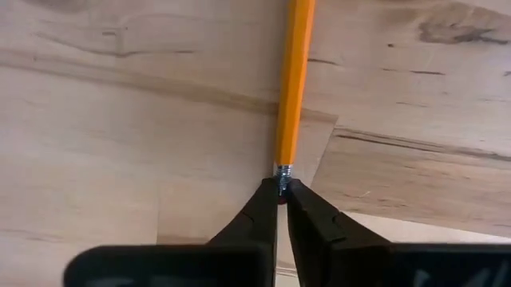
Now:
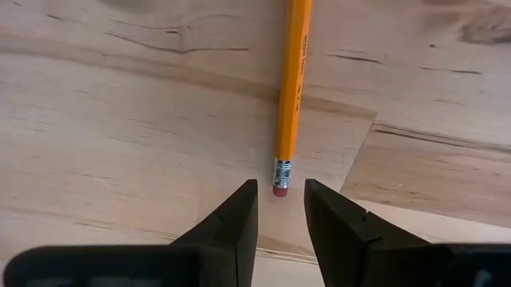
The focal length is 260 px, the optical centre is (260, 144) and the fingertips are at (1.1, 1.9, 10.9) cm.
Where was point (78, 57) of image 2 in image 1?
[7, 61]
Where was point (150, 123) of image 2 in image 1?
[98, 133]
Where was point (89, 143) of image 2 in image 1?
[33, 154]
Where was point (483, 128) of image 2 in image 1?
[449, 131]
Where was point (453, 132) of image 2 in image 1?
[417, 136]
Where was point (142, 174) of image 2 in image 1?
[94, 186]
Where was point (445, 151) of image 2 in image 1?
[412, 156]
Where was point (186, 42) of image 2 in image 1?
[125, 44]
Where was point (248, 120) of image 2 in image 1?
[203, 127]
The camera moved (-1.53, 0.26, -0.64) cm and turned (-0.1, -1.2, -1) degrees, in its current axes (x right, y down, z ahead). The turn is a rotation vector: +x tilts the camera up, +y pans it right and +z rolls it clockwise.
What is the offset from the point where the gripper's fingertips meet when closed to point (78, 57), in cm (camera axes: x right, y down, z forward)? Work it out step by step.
Match in image 1: (7, 61)
Lens distortion: small
With the camera's turn undone = (7, 61) rotated by (0.1, 1.2, 1) degrees = (19, 58)
Parallax in x = 19 - 78 = -59 px
Pixels from centre = 19 - 260 = -241 px
Depth = (focal length * move right - pixels from centre * move ahead) / parallax = (260 * (-1.53) - (-241) * (-0.64)) / (-59) = (-397.8 - 154.24) / (-59) = -552.04 / (-59) = 9.4 cm
Right of the camera ≈ -6.7 cm
Down from the camera ≈ -3.2 cm
From the fingertips = (right, down, depth) - fingertips = (-6.7, -3.2, 9.4) - (1.1, 1.9, 10.9) = (-7.8, -5.1, -1.5) cm
Is that point where the fingertips would close? no
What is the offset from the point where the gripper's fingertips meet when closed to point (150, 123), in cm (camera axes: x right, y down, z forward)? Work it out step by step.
Match in image 1: (98, 133)
Lens distortion: small
With the camera's turn undone = (98, 133) rotated by (0.1, 1.2, 1) degrees = (106, 130)
Parallax in x = 106 - 150 = -44 px
Pixels from centre = 106 - 260 = -154 px
Depth = (focal length * move right - pixels from centre * move ahead) / parallax = (260 * (-1.53) - (-154) * (-0.64)) / (-44) = (-397.8 - 98.56) / (-44) = -496.36 / (-44) = 11.3 cm
Right of the camera = (x - centre x) * depth / focal length = (150 - 260) * 11.3 / 260 = -4.8 cm
Down from the camera = (y - centre y) * depth / focal length = (123 - 144) * 11.3 / 260 = -0.9 cm
From the fingertips = (right, down, depth) - fingertips = (-4.8, -0.9, 11.3) - (1.1, 1.9, 10.9) = (-5.9, -2.8, 0.4) cm
Is that point where the fingertips would close? no
